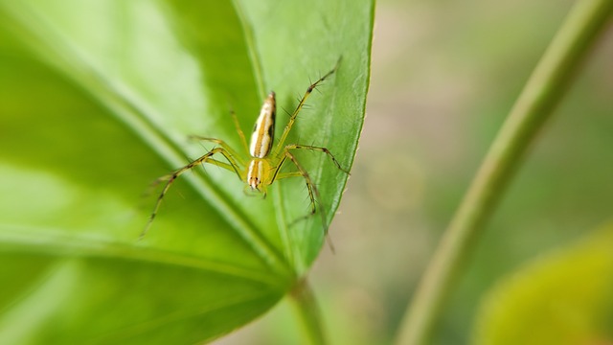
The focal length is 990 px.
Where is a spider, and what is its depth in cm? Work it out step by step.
Location: (259, 155)
Endpoints: (155, 203), (324, 148)
Size in pixels = sqrt((324 - 155)^2 + (203 - 148)^2) = 178 px
Physical size: about 1.7 cm
Depth = focal length * physical size / size in pixels = 990 * 1.7 / 178 = 9.5 cm
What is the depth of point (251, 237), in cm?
8.7
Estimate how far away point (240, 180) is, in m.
0.092
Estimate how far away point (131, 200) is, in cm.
8.8
